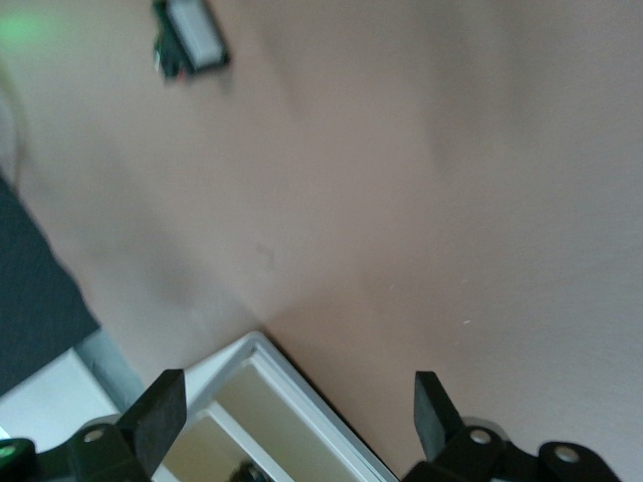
How far is the spot seen at column 251, row 352 from point column 600, row 90 in mm? Roughly is fine.
about 361 millimetres
What's the distance to point column 401, row 131 from the camera position in mm? Roughly is fine.
about 234 millimetres
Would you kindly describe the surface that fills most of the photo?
It is a plain, smooth, pinkish-beige surface with soft shadows across it.
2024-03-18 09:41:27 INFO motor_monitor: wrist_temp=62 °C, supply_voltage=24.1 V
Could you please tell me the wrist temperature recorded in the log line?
The recorded wrist temperature is 62 °C.
How far away does the spot seen at column 251, row 352 sit from the point where this was shot in mm? Roughly is fine.
about 411 millimetres
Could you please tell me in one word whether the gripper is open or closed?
Open
How far does point column 257, row 126 lie from the point of view of this shot in mm? Roughly is fine.
about 289 millimetres
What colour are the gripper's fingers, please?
Black
